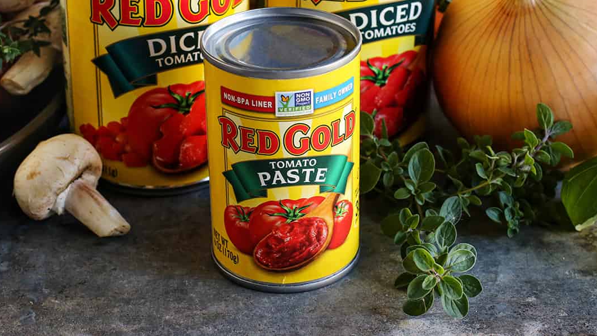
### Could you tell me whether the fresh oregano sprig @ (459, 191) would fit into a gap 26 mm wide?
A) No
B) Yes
A

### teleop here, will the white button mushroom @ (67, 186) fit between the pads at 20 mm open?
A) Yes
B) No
B

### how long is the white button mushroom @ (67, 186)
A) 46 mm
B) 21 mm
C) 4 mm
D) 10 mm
A

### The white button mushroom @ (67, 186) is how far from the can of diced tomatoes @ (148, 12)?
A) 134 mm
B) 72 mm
B

